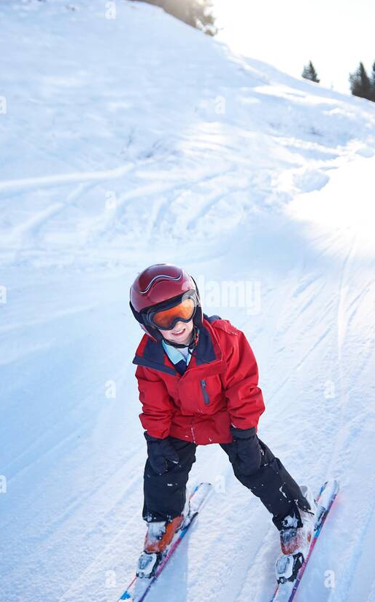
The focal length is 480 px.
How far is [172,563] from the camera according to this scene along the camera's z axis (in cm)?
292

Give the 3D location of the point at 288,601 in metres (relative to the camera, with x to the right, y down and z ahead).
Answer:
(0.54, 1.62, 2.47)

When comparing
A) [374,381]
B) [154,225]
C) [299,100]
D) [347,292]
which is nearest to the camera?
[374,381]

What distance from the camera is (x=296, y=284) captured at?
6.11 metres

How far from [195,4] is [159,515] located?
111 feet

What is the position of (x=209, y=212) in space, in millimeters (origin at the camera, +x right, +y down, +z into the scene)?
(415, -1563, 8689)

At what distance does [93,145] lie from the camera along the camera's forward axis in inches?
427

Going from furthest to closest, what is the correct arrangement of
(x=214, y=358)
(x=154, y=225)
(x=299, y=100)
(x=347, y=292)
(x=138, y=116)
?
(x=299, y=100)
(x=138, y=116)
(x=154, y=225)
(x=347, y=292)
(x=214, y=358)

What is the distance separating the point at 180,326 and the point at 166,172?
26.8 feet

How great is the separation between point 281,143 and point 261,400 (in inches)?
454

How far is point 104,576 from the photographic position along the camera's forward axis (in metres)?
2.91

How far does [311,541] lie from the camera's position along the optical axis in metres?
2.77

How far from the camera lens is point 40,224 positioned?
7866 mm

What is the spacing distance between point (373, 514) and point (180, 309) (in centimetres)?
180

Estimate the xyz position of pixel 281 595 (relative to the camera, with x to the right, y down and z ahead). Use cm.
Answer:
(51, 161, 251)

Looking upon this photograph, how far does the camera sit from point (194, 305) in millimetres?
2528

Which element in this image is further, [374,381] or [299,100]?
[299,100]

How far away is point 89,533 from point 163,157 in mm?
8999

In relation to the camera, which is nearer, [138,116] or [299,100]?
[138,116]

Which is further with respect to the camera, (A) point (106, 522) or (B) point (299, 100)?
(B) point (299, 100)

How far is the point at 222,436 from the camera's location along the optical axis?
2727 millimetres

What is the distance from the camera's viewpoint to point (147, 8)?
22.6 metres

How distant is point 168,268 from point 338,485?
1.88 m
